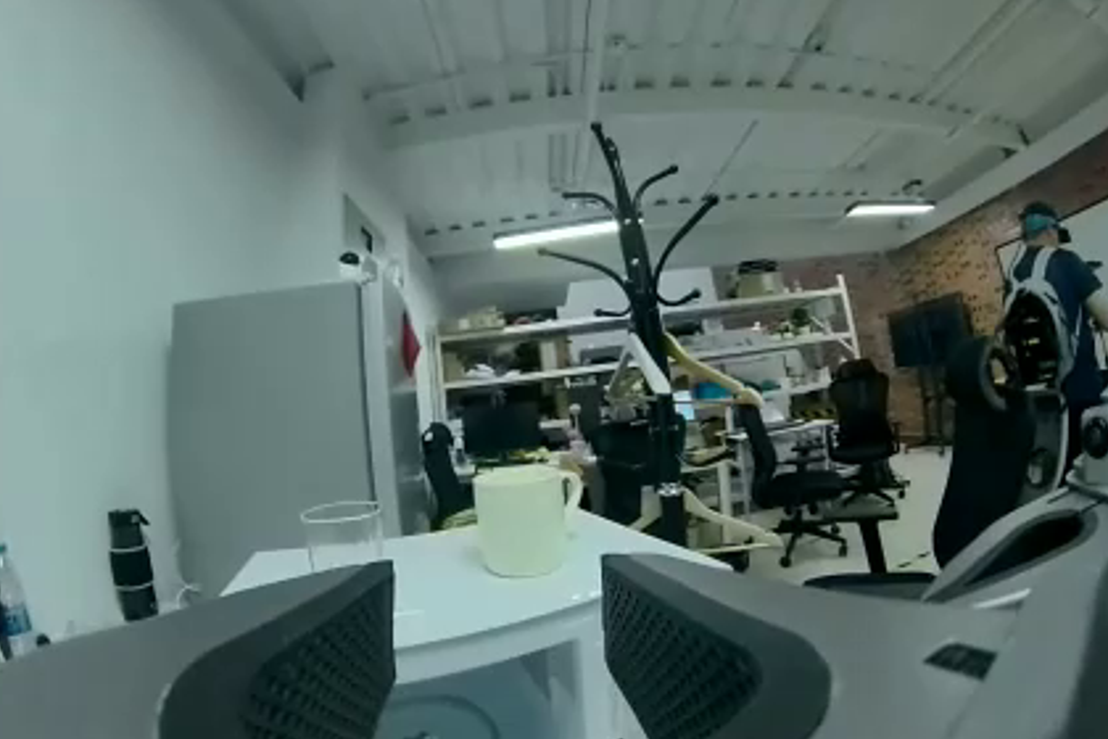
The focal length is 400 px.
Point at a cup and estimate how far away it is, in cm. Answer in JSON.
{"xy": [528, 515], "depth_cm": 33.5}
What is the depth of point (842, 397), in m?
2.852
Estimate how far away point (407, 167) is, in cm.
269.9
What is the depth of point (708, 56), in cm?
181.1
